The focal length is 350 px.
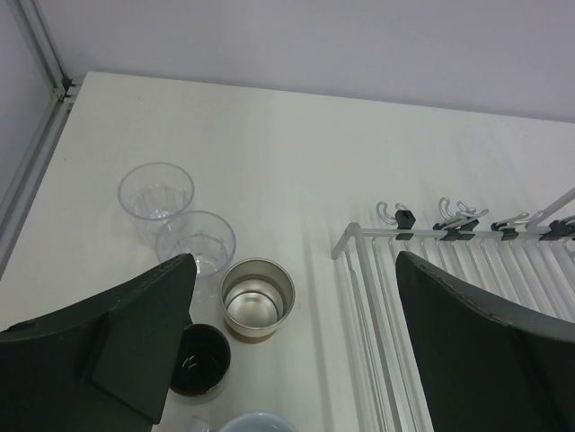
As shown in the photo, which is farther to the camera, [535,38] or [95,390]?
[535,38]

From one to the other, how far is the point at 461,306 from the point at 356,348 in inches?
14.42

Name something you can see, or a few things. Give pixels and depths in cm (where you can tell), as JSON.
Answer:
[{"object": "clear cup", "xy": [157, 191]}, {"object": "metal cup", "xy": [258, 298], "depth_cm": 44.3}]

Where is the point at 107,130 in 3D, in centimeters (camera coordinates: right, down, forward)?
(-29.3, -13.5, 55.2)

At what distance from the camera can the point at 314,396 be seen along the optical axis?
1.282 feet

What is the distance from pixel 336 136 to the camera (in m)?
0.634

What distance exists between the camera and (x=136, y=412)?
0.097 metres

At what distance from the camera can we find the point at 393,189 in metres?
0.585

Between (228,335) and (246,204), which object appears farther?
(246,204)

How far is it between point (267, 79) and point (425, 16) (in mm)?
293

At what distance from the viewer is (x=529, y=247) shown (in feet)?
1.849

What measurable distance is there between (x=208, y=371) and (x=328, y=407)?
14.1 cm

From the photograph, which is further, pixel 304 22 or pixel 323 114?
pixel 323 114

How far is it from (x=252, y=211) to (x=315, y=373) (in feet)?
0.768

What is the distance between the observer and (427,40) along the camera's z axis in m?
0.620

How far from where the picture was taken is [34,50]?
0.557 m

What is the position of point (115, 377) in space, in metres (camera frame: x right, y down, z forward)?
(-0.044, 0.040, 0.086)

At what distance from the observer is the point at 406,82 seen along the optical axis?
0.691 meters
